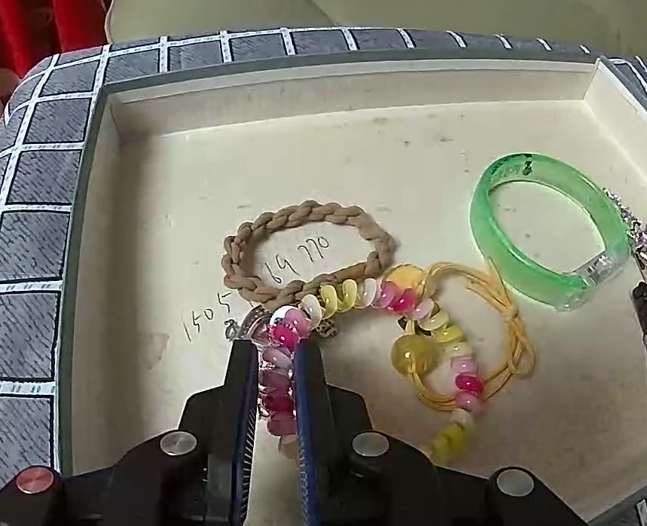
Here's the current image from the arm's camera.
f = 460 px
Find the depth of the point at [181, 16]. Roughly 423mm.
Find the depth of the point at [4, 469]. Roughly 118mm.
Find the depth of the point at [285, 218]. Roughly 180mm.
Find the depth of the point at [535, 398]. Roughly 148mm.
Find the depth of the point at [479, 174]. Roughly 210mm.
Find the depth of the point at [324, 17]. Roughly 486mm.
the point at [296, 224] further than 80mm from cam Yes.
